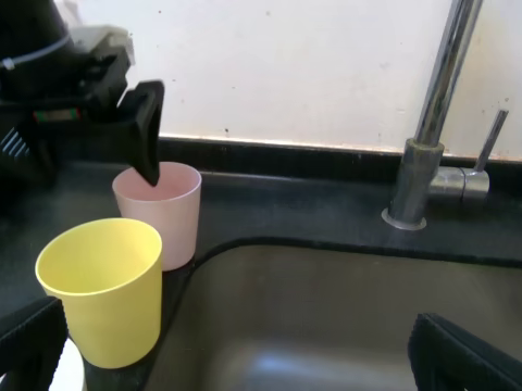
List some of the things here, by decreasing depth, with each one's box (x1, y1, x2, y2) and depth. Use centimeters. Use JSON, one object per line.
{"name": "metal faucet", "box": [382, 0, 508, 230], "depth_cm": 36.7}
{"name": "pink cup", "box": [112, 162, 201, 270], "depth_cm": 29.3}
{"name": "yellow cup", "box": [36, 218, 162, 368], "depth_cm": 26.8}

